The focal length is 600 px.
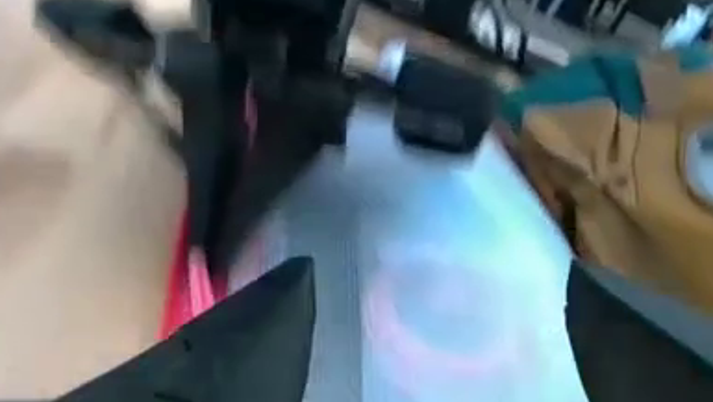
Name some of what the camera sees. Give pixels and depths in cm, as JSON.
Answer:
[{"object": "pouch", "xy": [428, 315], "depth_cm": 26.5}]

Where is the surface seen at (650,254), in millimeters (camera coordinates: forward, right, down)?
(323, 163, 30)

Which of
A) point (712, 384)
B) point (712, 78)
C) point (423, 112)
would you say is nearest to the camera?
point (712, 384)

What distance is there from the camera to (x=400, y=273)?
0.279 metres

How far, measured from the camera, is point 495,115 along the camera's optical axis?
229 mm

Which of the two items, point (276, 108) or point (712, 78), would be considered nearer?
point (276, 108)

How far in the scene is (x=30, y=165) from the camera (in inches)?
10.32

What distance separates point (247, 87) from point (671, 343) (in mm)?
195

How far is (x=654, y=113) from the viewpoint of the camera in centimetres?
42.1

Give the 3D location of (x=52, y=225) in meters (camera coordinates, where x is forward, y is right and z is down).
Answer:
(0.243, -0.120, 0.009)

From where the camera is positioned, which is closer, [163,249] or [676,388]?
[676,388]

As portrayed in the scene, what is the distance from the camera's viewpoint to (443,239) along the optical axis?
311mm

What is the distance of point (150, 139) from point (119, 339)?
0.411 ft

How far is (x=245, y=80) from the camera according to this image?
238mm

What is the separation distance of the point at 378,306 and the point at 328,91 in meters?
0.093

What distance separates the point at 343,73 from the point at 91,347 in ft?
0.443

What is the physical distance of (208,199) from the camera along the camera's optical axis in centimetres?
23.7

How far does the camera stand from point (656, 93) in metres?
0.426
